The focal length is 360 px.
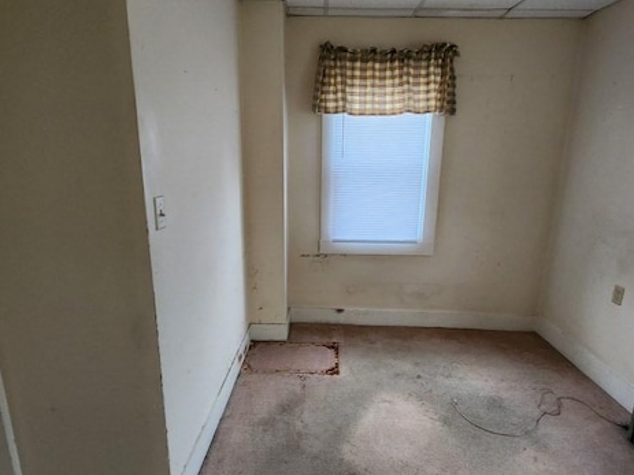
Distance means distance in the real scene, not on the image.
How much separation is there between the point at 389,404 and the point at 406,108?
196 centimetres

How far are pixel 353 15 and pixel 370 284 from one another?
2.02 meters

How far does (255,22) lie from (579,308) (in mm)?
2918

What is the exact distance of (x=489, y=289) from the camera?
2.97m

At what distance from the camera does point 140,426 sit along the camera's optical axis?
137cm

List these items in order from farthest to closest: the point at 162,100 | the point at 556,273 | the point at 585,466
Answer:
1. the point at 556,273
2. the point at 585,466
3. the point at 162,100

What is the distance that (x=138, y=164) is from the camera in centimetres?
113

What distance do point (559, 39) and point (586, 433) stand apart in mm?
2518

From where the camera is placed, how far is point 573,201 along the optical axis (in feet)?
8.52

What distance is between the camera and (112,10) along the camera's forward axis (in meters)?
1.02

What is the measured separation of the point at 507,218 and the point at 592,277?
0.68 meters

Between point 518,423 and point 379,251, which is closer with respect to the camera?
point 518,423

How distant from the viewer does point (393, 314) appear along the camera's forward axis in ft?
10.1

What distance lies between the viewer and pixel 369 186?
280 centimetres

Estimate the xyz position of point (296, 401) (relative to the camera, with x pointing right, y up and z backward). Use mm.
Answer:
(-123, -970, -2171)

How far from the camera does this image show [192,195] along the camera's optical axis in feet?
5.06

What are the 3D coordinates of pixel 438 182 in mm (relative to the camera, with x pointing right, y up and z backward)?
(929, 422, -2752)

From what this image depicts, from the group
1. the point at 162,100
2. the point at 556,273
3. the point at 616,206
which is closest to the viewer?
the point at 162,100

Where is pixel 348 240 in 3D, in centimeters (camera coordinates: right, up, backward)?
(25, -2, -292)

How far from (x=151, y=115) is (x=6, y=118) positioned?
0.41 meters

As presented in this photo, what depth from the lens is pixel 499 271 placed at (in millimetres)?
2932

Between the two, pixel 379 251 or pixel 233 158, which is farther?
pixel 379 251
